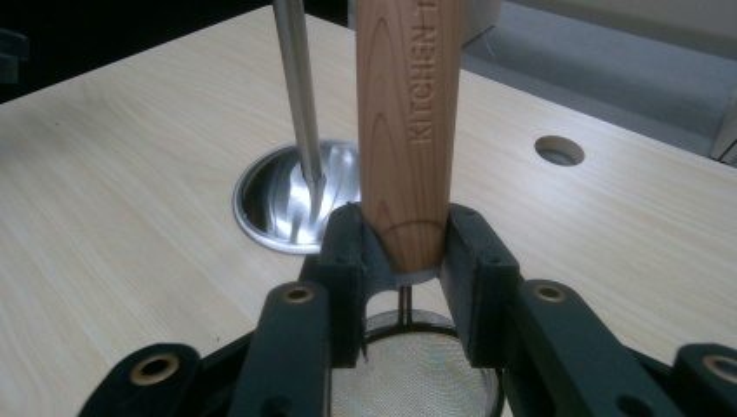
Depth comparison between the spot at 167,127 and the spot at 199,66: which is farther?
the spot at 199,66
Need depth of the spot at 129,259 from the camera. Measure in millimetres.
300 mm
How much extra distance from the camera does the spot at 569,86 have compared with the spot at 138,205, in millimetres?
1405 mm
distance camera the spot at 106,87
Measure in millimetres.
475 mm
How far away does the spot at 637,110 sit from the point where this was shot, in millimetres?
1617 mm
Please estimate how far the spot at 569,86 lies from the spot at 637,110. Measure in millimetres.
298 mm
